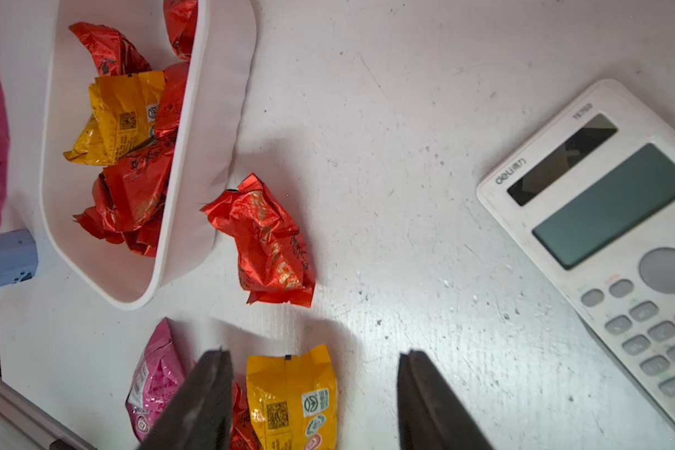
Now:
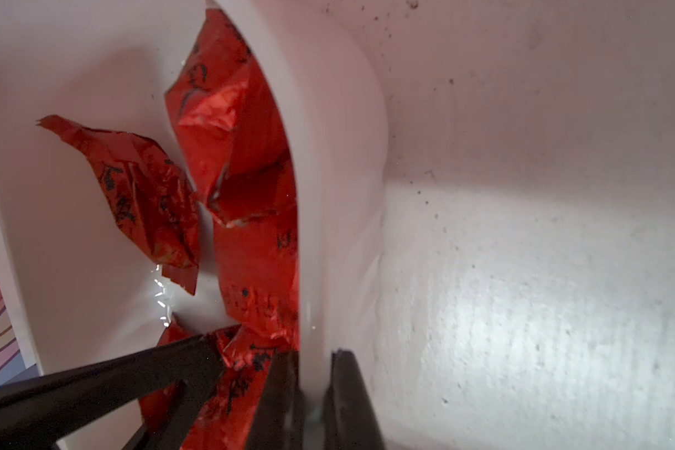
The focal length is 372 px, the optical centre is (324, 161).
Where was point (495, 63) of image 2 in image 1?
out of view
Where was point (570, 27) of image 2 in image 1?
out of view
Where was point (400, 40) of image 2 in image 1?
out of view
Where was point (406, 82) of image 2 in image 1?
out of view
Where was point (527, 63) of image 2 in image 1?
out of view
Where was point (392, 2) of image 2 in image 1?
out of view
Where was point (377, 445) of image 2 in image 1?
on the gripper
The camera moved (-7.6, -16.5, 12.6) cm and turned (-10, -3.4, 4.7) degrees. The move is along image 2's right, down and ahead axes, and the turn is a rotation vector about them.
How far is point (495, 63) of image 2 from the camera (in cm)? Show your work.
In image 1: out of view, so can't triangulate
Depth by eye: about 10.5 cm
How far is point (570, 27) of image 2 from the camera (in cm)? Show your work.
In image 1: out of view, so can't triangulate
Depth by eye: about 9.4 cm
